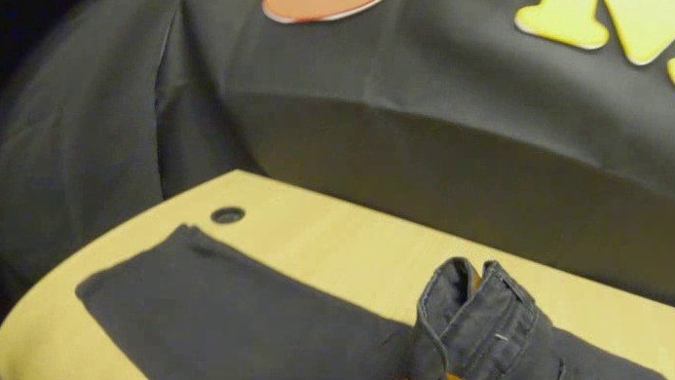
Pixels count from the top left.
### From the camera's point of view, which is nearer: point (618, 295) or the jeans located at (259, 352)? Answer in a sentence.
The jeans located at (259, 352) are nearer.

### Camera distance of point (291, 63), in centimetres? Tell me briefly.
Estimated at 47.1 cm.

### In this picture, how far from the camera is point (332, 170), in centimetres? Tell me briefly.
About 49.8 cm.

